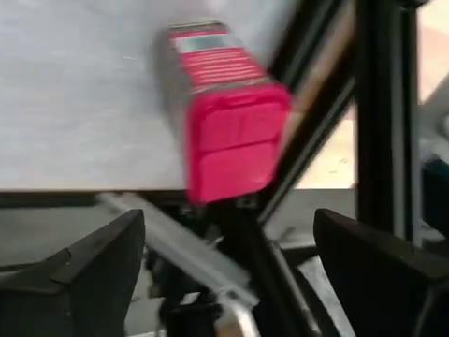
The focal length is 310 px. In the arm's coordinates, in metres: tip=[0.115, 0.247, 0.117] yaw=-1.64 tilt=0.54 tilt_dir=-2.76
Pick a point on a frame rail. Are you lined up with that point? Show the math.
Frame rail: at (385, 111)
Spot straight below the gripper: (200, 136)
Gap right in the picture ≈ 0.094 m
Gap up in the picture ≈ 0.002 m
Picture right, in the arm's axes = (cos(yaw), sin(yaw)) = (cos(-1.64), sin(-1.64)) = (-0.069, -0.998)
Picture up, in the arm's axes = (-sin(yaw), cos(yaw)) = (0.998, -0.069)
Move = gap right · picture right + gap up · picture up = 0.094 · (-0.069, -0.998) + 0.002 · (0.998, -0.069) = (-0.004, -0.094) m
Goal = tip + move = (0.115, 0.247) + (-0.004, -0.094) = (0.111, 0.153) m
Distance to move = √((-0.004)² + (-0.094)²) = 0.094 m
Lined up (within 0.02 m)? 0.094 ≥ 0.02, so no
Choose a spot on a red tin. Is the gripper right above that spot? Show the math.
Red tin: at (222, 104)
Spot straight below the gripper: (200, 136)
Gap right in the picture ≈ 0.010 m
Gap up in the picture ≈ 0.014 m
Picture right, in the arm's axes = (cos(yaw), sin(yaw)) = (cos(-1.64), sin(-1.64)) = (-0.069, -0.998)
Picture up, in the arm's axes = (-sin(yaw), cos(yaw)) = (0.998, -0.069)
Move = gap right · picture right + gap up · picture up = 0.010 · (-0.069, -0.998) + 0.014 · (0.998, -0.069) = (0.013, -0.011) m
Goal = tip + move = (0.115, 0.247) + (0.013, -0.011) = (0.128, 0.236) m
Distance to move = √(0.013² + (-0.011)²) = 0.017 m
Lined up (within 0.02 m)? 0.017 < 0.02, so yes
